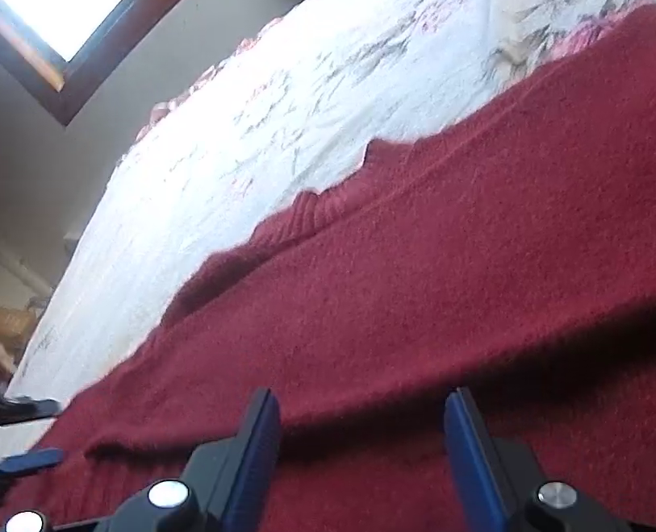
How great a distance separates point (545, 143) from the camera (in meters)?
0.195

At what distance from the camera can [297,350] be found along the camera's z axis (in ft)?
0.744

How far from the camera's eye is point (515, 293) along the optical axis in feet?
0.525

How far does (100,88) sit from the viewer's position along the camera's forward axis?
1.951 meters

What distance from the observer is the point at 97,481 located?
28.6 centimetres

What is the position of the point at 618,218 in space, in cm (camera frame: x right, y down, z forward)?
(9.6, -1.6, 14.4)

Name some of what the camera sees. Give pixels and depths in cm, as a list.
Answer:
- red sweater (521, 318): 14.8 cm

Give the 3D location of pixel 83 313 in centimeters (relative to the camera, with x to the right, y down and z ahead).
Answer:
(-37.5, 7.0, 69.4)

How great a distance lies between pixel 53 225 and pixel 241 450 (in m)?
2.784

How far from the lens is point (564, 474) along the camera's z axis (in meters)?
0.109

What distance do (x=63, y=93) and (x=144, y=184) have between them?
1.428 meters

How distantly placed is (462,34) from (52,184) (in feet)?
7.976

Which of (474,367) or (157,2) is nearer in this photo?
(474,367)

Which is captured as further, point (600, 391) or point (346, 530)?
point (346, 530)

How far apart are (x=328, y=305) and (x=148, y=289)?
368 mm

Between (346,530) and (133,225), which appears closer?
(346,530)

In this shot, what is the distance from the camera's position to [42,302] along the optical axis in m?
2.579

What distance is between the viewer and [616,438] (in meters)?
0.104
